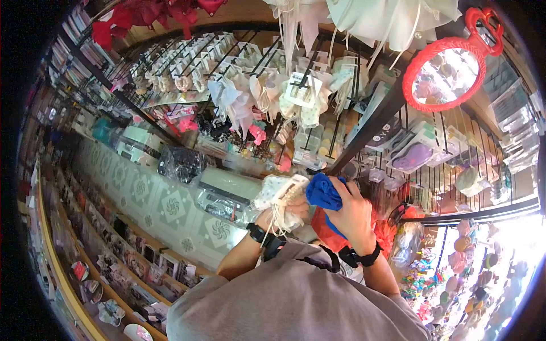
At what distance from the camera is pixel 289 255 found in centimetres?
48.1

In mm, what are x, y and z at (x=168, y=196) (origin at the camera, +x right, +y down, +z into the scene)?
(-1125, 200, 1416)

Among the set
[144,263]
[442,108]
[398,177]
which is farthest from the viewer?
[144,263]

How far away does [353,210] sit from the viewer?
0.35 m

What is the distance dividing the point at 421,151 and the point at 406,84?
337 mm

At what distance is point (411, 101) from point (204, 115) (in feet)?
2.57

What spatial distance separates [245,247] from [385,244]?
119.8cm

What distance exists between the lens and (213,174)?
2.881 feet

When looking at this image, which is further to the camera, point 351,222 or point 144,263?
point 144,263

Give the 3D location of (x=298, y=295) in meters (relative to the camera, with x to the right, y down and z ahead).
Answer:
(0.022, 0.208, 0.252)

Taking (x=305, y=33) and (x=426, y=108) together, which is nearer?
(x=426, y=108)

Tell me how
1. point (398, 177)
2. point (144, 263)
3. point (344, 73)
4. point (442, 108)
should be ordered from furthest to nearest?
point (144, 263) > point (398, 177) > point (344, 73) > point (442, 108)

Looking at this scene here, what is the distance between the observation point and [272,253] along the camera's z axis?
41.3cm

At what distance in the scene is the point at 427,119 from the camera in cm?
35.4

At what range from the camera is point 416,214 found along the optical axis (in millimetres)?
1048

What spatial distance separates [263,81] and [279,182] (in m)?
0.27

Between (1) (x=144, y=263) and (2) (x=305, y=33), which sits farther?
(1) (x=144, y=263)

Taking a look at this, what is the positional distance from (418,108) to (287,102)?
0.32 metres

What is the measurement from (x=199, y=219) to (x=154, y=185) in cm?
63.9

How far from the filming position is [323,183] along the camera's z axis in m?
0.38

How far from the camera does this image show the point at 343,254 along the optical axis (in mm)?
384

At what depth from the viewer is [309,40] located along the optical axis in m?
0.28

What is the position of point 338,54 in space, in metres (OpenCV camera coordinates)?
(0.164, -0.377, 0.432)
